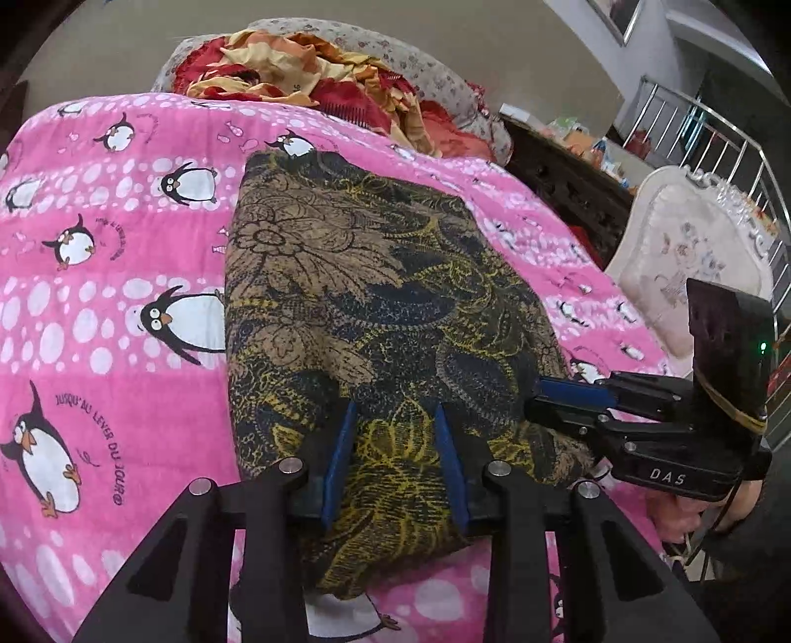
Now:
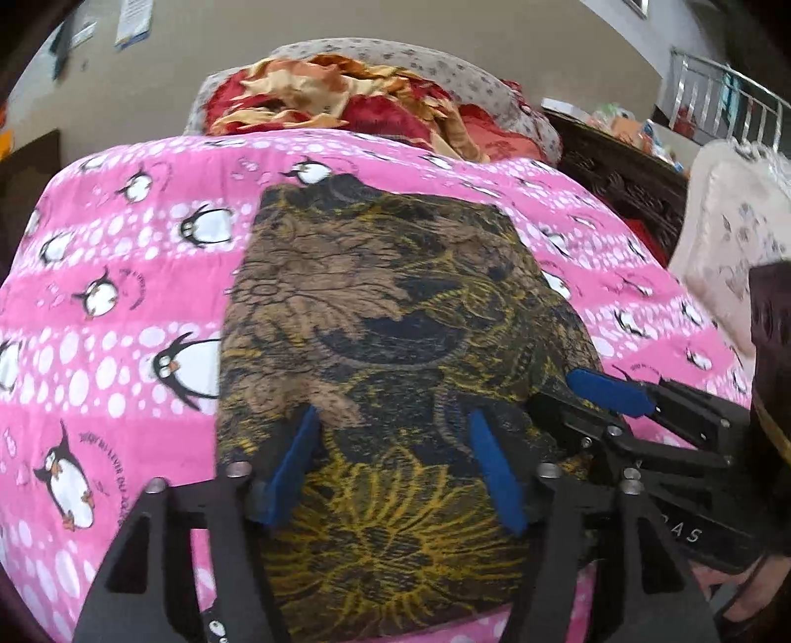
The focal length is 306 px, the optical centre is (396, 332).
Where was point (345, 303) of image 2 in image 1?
[351, 268]
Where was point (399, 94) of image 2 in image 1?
[367, 83]
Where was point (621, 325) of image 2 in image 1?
[563, 314]
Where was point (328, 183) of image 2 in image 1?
[316, 156]
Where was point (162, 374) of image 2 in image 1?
[153, 326]
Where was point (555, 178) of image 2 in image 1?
[506, 180]
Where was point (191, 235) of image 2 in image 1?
[173, 191]
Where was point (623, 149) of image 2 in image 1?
[572, 160]
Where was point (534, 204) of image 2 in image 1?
[489, 201]
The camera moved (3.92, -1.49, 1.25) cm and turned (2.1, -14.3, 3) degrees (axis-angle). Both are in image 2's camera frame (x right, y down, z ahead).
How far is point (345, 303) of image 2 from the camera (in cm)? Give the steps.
Same point in image 1: (351, 268)
Lens distortion: small
With the camera's turn undone = (351, 268) rotated by (-2.1, 14.3, -3) degrees = (425, 280)
Disparity in x = 425 - 345 = 80 px
Pixels from centre = 425 - 396 = 29 px
Depth = (focal length * move right - pixels from centre * move ahead) / disparity = (306 * 3.92 - 29 * 1.25) / 80 = (1199.52 - 36.25) / 80 = 1163.27 / 80 = 14.5 cm
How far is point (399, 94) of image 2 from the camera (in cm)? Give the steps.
Same point in image 1: (367, 83)
Lens distortion: too large to triangulate
Estimated depth ~ 65.2 cm
